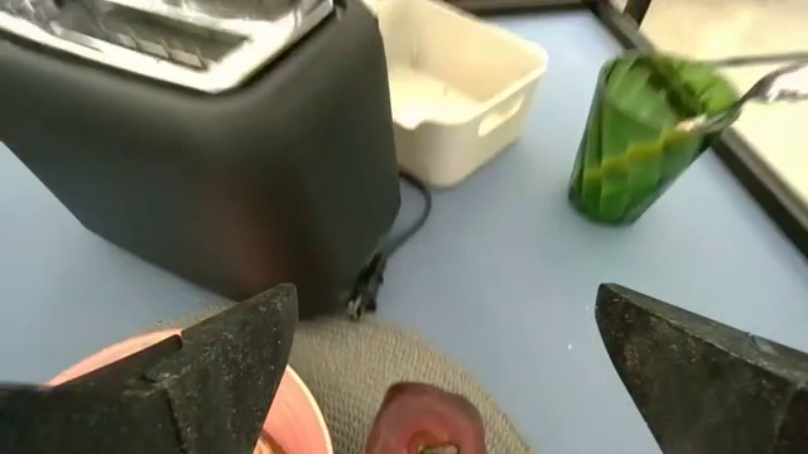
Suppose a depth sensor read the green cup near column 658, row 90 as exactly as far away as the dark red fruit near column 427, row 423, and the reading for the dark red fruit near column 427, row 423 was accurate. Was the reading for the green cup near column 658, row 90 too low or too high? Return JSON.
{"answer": "too low"}
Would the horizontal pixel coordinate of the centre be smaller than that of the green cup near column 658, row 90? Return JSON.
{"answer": "yes"}
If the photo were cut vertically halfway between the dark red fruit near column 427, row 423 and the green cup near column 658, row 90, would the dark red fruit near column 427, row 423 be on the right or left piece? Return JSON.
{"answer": "left"}
